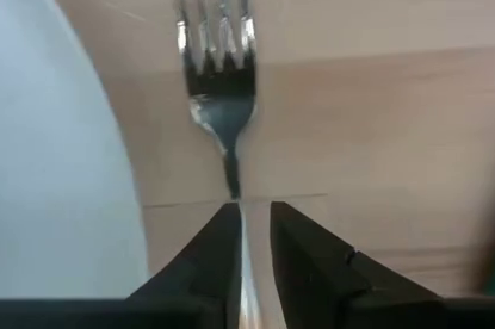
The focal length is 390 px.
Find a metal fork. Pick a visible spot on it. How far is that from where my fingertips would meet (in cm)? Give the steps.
Where the fingertips would meet: at (255, 215), depth: about 10.9 cm
Metal fork: at (218, 69), depth: about 11.8 cm
Forward = object depth - fingertip depth = 11.8 - 10.9 = 0.9 cm
Right of the fingertips: about -1.0 cm
Down from the fingertips: about -4.3 cm
Total distance = sqrt(forward^2 + right^2 + down^2) = sqrt(0.9^2 + (-1.0)^2 + (-4.3)^2) = 4.5 cm
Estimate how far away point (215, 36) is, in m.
0.115
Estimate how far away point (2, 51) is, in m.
0.112
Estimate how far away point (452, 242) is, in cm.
13.5
